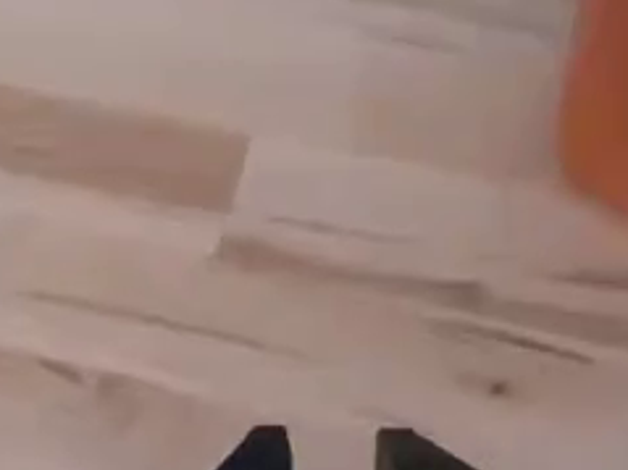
> Of the two, the spot at pixel (576, 403) and the spot at pixel (182, 45), which one is farther back?
The spot at pixel (182, 45).
> Nearer to camera: the spot at pixel (361, 437), or the spot at pixel (88, 156)?
The spot at pixel (361, 437).
> Next, the distance between the spot at pixel (88, 156) and the spot at pixel (526, 442). No need to be exact.
Approximately 7 inches.
